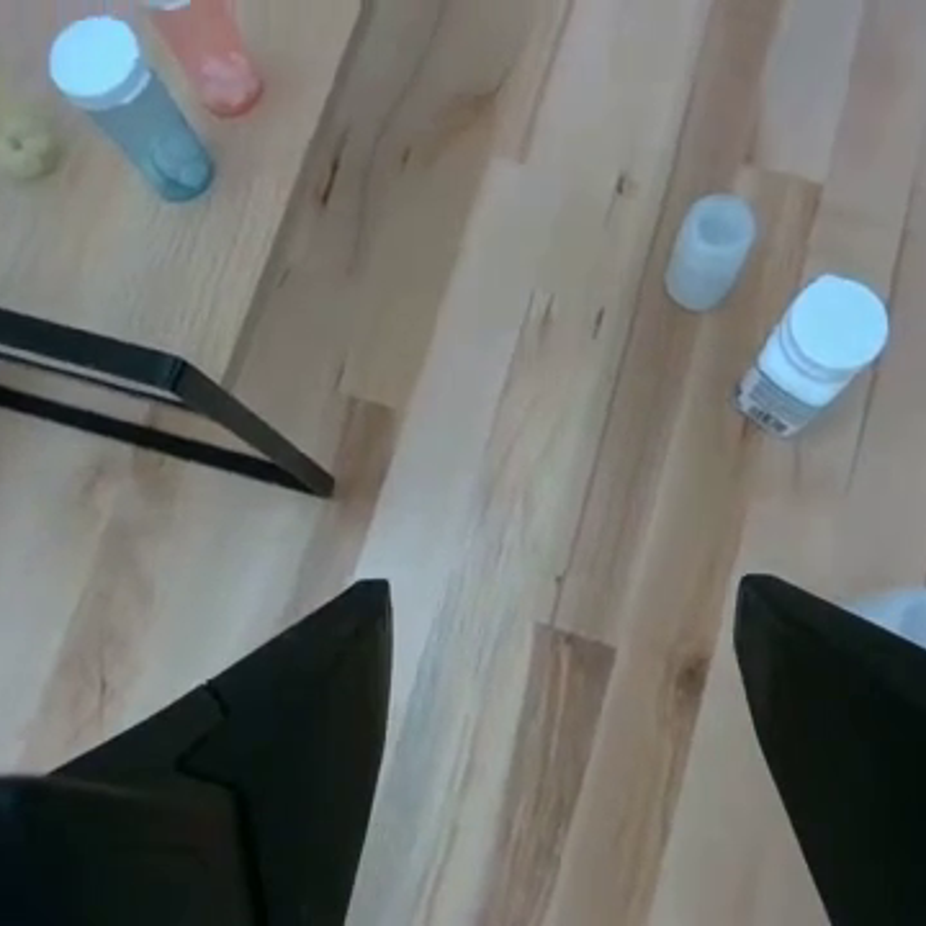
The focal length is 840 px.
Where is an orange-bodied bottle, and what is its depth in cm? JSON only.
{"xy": [225, 52], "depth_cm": 28.1}
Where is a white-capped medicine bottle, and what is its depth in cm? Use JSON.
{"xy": [829, 335], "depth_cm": 33.4}
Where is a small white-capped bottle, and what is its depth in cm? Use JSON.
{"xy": [716, 240], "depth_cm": 37.1}
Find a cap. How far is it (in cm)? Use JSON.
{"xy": [99, 68], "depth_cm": 23.8}
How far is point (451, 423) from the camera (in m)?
0.425
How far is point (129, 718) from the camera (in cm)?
40.6
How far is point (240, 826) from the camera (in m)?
0.059
